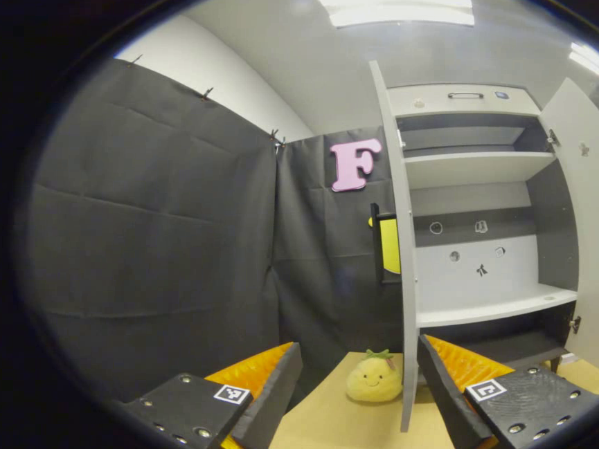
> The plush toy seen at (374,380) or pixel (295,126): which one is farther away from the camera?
pixel (295,126)
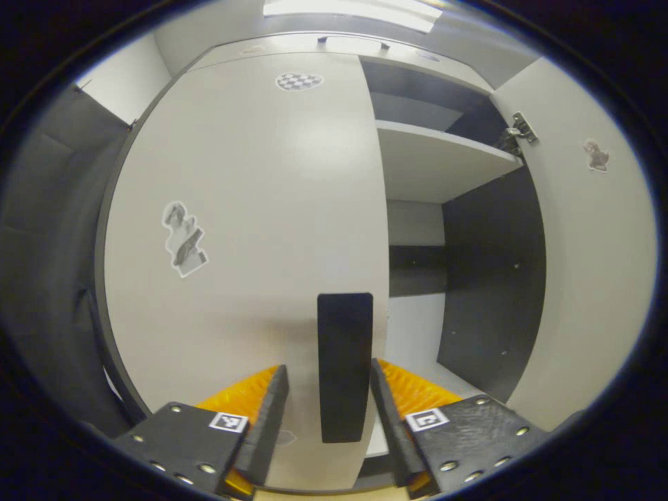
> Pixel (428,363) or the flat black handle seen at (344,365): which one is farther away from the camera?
pixel (428,363)
